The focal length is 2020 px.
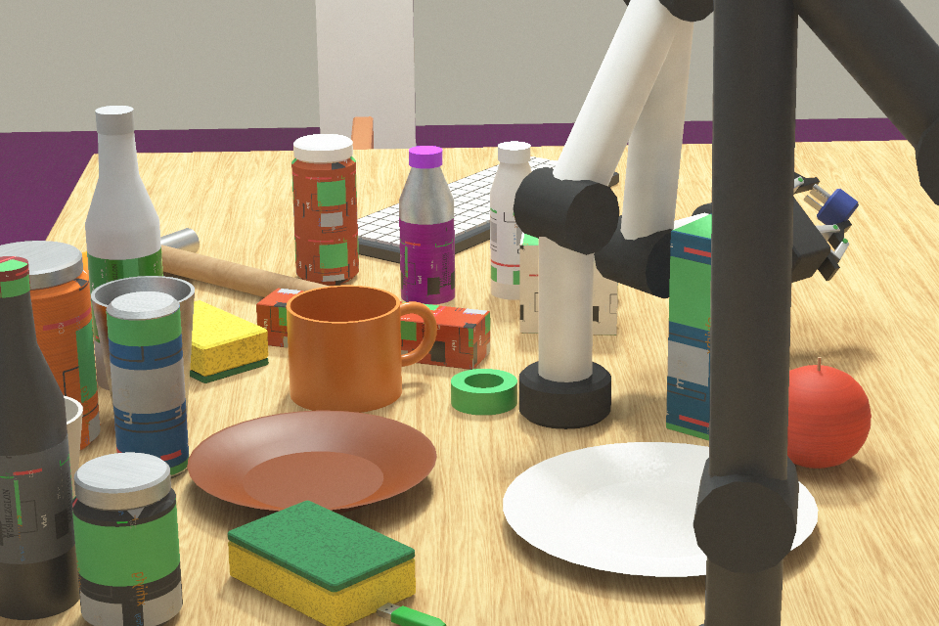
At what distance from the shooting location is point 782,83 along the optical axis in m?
1.06

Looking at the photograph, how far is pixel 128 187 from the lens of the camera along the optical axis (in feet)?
5.32

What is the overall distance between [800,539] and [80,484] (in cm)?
48.0

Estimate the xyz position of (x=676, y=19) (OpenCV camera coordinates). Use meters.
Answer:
(0.158, -0.225, 1.550)

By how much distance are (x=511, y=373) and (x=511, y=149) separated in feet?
0.79

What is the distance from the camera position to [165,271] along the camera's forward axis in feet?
6.38

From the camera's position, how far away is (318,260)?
1.90 metres

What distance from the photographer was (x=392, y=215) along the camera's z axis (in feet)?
6.79

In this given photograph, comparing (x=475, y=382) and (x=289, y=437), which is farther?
(x=475, y=382)

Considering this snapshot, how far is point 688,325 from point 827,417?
136 millimetres

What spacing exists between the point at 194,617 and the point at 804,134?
4.90 m

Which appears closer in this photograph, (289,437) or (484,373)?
(289,437)

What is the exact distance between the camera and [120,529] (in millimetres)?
1249

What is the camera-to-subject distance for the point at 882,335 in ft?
5.82

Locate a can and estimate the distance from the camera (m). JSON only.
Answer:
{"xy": [149, 377], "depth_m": 1.465}

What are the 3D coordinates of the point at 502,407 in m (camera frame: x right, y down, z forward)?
(0.026, 0.075, 1.614)

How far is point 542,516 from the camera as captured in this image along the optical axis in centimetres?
141.1

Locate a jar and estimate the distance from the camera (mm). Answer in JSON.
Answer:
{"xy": [126, 541], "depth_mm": 1252}

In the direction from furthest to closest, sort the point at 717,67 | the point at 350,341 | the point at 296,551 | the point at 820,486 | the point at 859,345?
1. the point at 859,345
2. the point at 350,341
3. the point at 820,486
4. the point at 296,551
5. the point at 717,67
